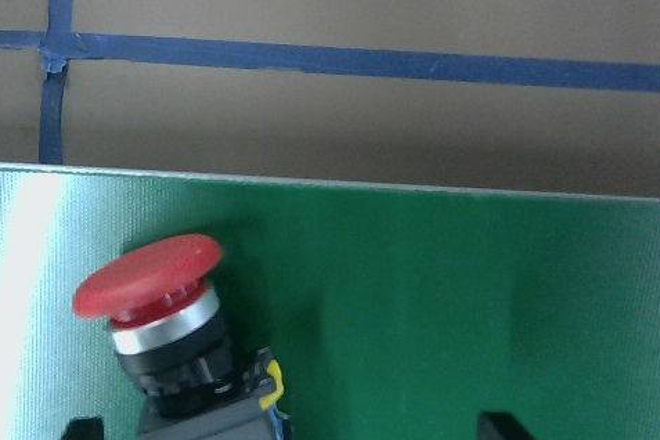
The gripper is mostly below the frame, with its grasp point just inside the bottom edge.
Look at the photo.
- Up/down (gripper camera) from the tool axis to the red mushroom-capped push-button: Up
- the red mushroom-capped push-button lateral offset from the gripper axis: Left: 0.032m
